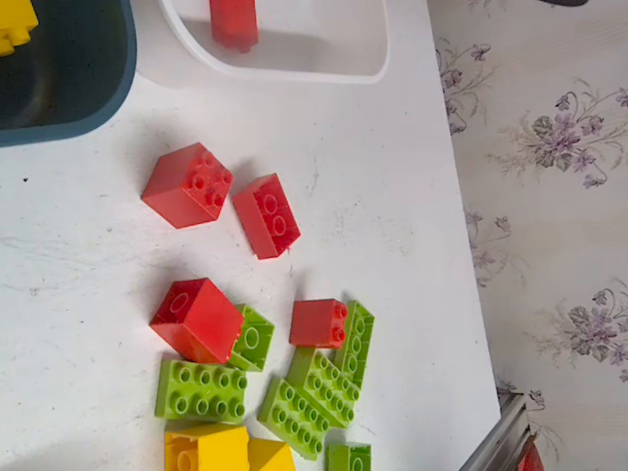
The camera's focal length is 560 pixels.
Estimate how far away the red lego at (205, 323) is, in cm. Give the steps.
Actual size ≈ 4.9 cm
Opposite edges: (164, 299), (236, 342)
Size in the image = √((236 - 164)² + (342 - 299)²) = 84 px
Depth = focal length × actual size / size in the image = 560 × 4.9 / 84 = 32.7 cm
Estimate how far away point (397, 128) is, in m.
0.586
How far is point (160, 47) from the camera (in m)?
0.303
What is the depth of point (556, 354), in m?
0.745
